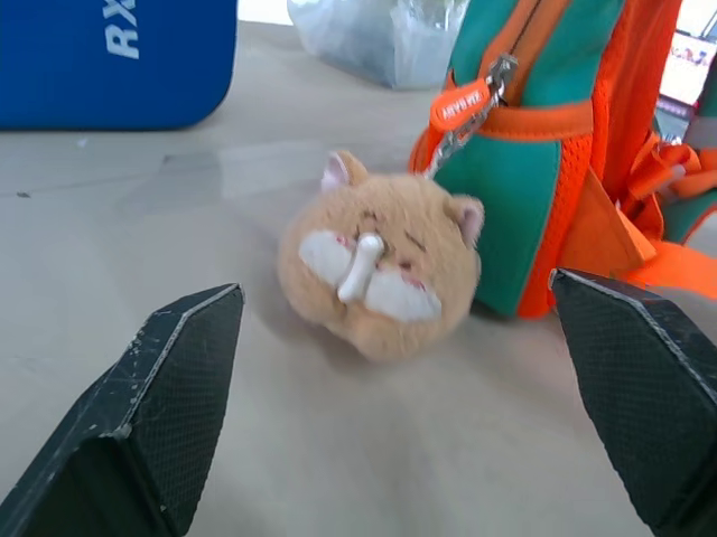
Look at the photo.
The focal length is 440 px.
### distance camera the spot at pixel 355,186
6.9 inches.

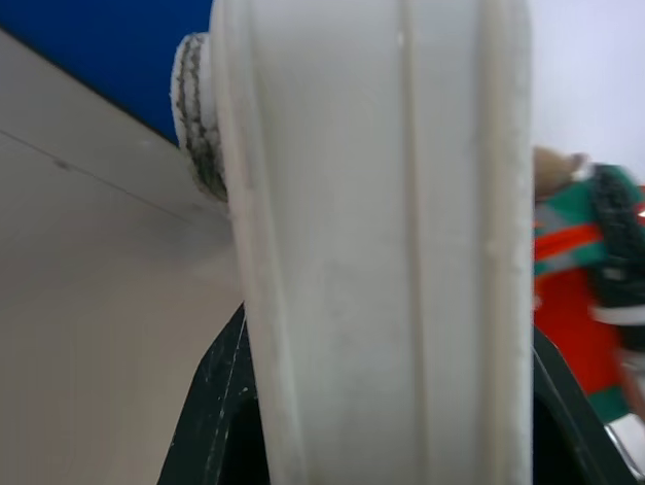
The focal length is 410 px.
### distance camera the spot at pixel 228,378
2.6 inches.

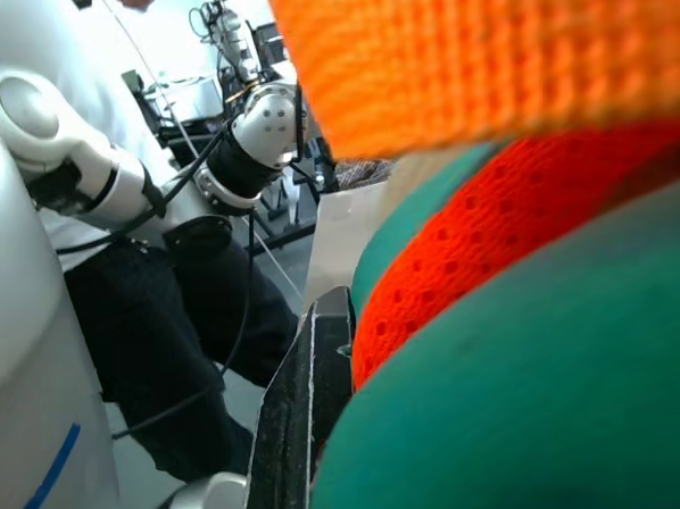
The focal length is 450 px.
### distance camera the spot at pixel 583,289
2.0 inches.

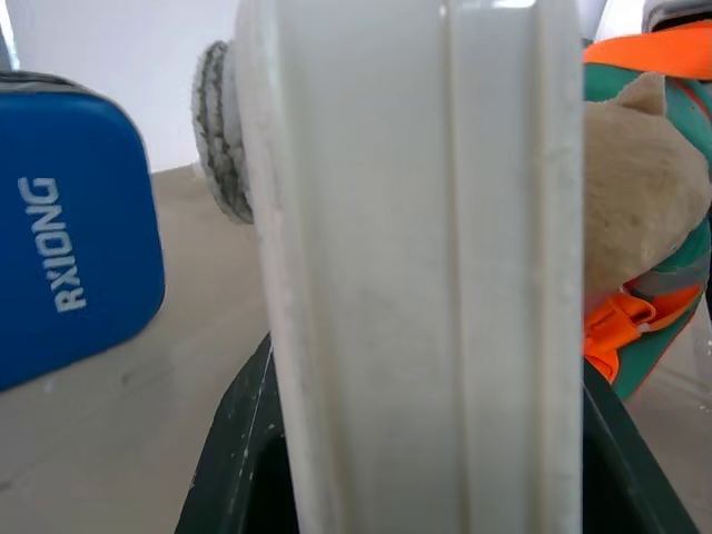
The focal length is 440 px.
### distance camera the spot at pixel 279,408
2.6 inches.

